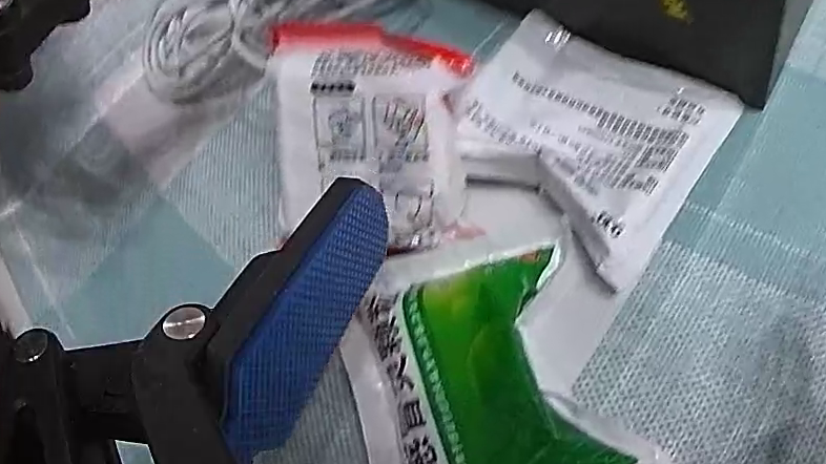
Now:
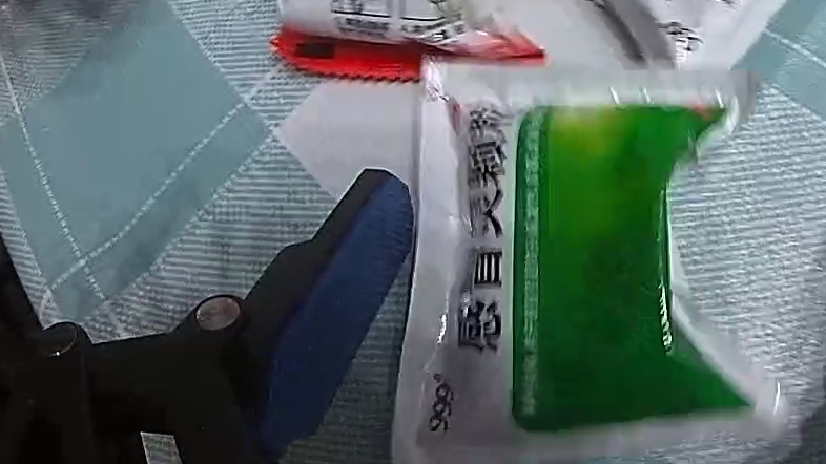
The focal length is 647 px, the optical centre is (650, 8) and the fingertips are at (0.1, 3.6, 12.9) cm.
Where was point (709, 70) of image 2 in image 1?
[634, 252]
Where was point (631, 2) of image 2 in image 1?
[567, 198]
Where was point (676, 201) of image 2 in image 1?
[620, 355]
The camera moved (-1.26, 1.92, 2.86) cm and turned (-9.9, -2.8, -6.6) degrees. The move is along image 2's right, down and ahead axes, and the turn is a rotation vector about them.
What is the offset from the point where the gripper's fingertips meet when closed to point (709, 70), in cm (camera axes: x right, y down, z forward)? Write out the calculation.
In image 1: (634, 252)
Lens distortion: small
Without the rotation = (634, 252) rotated by (9.9, 2.8, 6.6) degrees = (645, 130)
Shift in x = 645 - 709 = -64 px
Pixels from centre = 645 - 650 = -5 px
Depth = (focal length × move right - pixels from centre × move ahead) / shift = (647 × (-1.26) - (-5) × 2.86) / (-64) = (-815.22 - (-14.3)) / (-64) = -800.92 / (-64) = 12.5 cm
Right of the camera = (x - centre x) × depth / focal length = (709 - 650) × 12.5 / 647 = 1.1 cm
Down from the camera = (y - centre y) × depth / focal length = (70 - 8) × 12.5 / 647 = 1.2 cm
Offset = (right, down, depth) - fingertips = (1.1, 1.2, 12.5) - (0.1, 3.6, 12.9) = (1.0, -2.4, -0.4) cm
Would closing now pinch that exact spot? no
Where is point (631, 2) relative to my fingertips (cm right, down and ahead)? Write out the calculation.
In image 1: (567, 198)
Lens distortion: too large to triangulate
Depth by eye ≈ 13.4 cm
Right of the camera = (x - centre x) × depth / focal length = (631 - 650) × 13.4 / 647 = -0.4 cm
Down from the camera = (y - centre y) × depth / focal length = (2 - 8) × 13.4 / 647 = -0.1 cm
Offset = (right, down, depth) - fingertips = (-0.4, -0.1, 13.4) - (0.1, 3.6, 12.9) = (-0.5, -3.7, 0.5) cm
Would closing now pinch that exact spot? no
